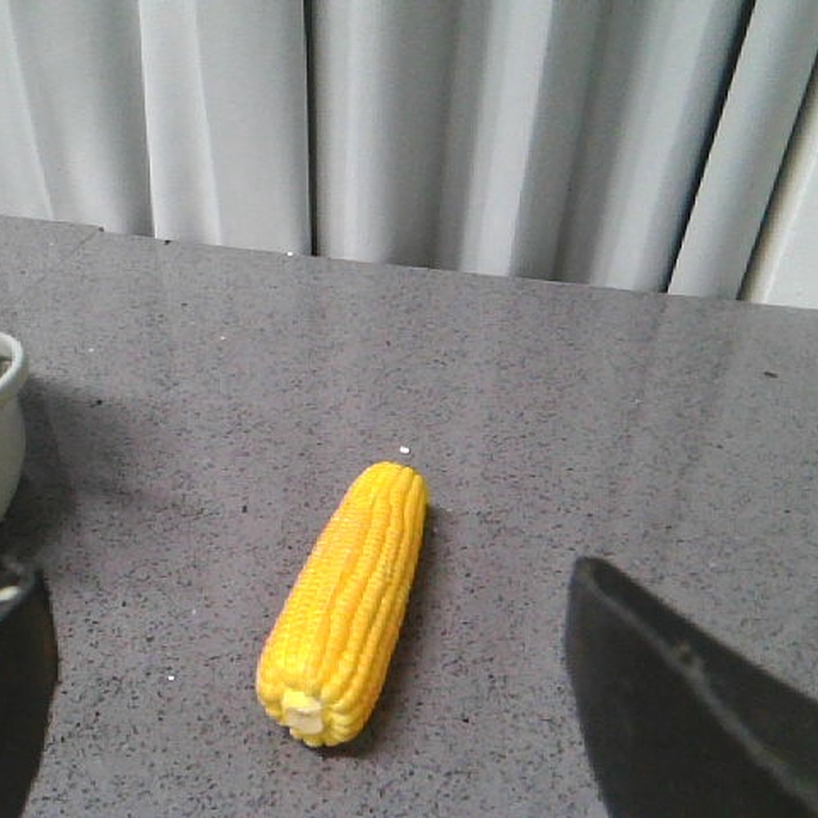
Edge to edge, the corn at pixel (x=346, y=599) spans 51 millimetres.
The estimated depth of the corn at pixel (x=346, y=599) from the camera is 354 millimetres.
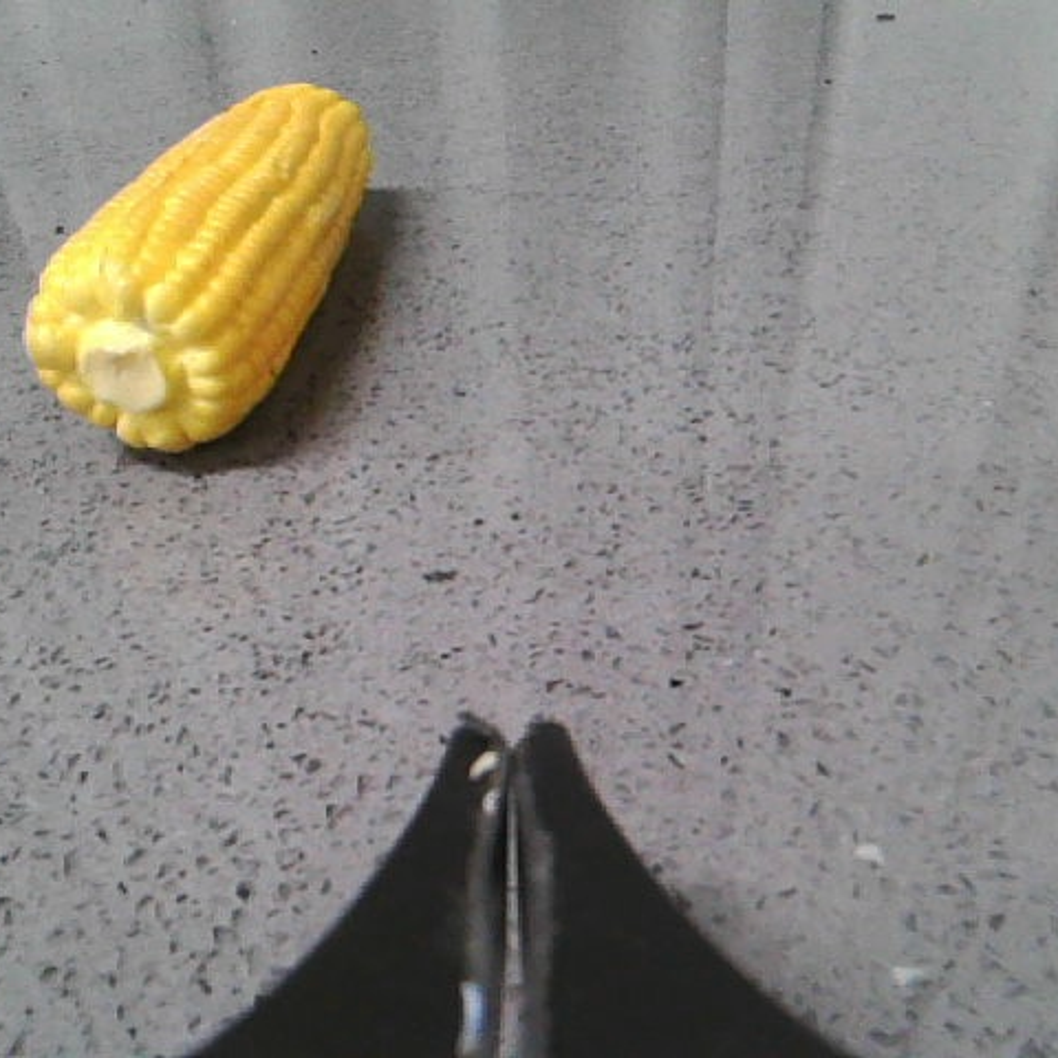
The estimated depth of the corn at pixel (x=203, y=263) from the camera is 217 millimetres.
